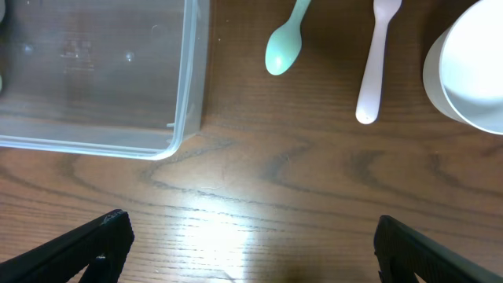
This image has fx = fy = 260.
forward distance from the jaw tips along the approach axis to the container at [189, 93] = 20.0 centimeters
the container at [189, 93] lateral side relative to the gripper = left
